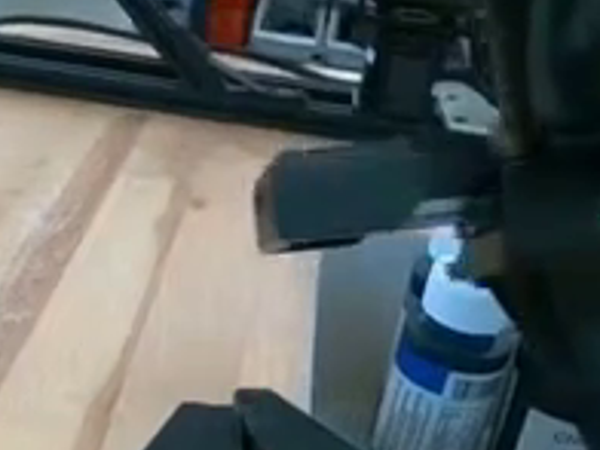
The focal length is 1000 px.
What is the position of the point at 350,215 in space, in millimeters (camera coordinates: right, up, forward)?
(10, 2, 229)

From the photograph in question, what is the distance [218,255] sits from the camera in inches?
20.72

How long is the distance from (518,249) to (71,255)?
1.026 feet

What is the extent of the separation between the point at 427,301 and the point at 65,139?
0.376m

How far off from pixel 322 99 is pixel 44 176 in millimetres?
248

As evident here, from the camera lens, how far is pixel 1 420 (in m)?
0.369

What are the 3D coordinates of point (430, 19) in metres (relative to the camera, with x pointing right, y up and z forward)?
(0.085, 0.140, 0.710)

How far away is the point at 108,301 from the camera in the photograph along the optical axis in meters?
0.467

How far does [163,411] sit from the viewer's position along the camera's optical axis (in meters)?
0.394

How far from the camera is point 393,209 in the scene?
232 millimetres

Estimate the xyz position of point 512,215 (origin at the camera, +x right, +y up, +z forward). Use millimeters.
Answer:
(46, 2, 234)

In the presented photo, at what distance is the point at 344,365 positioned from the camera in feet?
1.308

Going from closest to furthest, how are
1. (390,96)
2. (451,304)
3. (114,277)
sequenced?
(451,304) < (114,277) < (390,96)

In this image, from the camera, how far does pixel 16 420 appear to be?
371mm

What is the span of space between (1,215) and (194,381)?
177mm

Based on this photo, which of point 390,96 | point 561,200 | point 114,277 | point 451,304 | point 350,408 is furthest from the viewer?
point 390,96

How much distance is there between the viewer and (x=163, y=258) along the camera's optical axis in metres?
0.516

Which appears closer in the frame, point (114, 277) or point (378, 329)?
point (378, 329)

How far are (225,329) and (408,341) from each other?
0.474 ft

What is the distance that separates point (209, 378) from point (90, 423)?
0.207ft

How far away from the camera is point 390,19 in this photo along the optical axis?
2.330 ft

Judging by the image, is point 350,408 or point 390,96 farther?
point 390,96

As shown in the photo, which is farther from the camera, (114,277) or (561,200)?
(114,277)
